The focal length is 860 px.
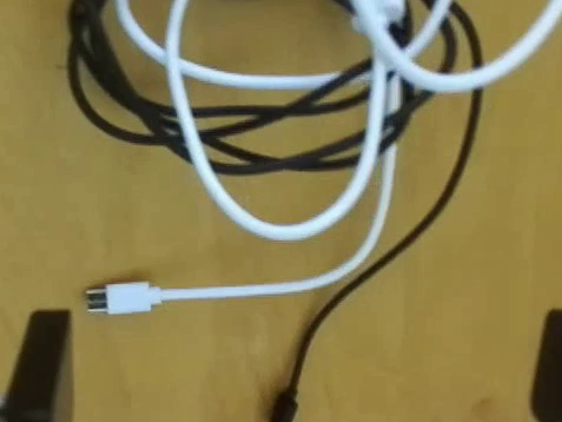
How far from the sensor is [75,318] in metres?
0.309

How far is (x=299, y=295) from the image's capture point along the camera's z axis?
347mm

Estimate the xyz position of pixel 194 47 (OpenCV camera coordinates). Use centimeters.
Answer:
(-2.8, -5.3, 28.1)

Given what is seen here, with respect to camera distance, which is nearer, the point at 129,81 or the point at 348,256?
the point at 129,81

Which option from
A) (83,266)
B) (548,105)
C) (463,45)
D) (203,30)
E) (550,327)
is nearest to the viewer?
(550,327)

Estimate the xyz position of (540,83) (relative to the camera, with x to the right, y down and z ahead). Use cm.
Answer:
(9.5, -4.7, 34.8)

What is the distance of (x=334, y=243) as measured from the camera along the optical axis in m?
0.342

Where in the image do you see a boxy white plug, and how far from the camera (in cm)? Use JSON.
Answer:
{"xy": [127, 301], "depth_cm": 31.0}

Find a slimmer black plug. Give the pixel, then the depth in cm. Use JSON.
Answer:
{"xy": [284, 414], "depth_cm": 36.6}

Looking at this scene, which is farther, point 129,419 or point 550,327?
point 129,419

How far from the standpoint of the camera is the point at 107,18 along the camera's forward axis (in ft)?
0.868

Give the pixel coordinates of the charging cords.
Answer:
(257, 80)

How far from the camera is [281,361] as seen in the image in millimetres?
361

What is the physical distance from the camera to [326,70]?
1.005 ft

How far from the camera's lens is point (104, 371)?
32.5 cm

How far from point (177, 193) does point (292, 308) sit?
76 millimetres

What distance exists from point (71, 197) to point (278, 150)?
76mm

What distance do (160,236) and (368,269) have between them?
9.1 cm

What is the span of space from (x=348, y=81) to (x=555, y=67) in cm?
9.6

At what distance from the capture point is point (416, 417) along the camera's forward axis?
1.345 ft
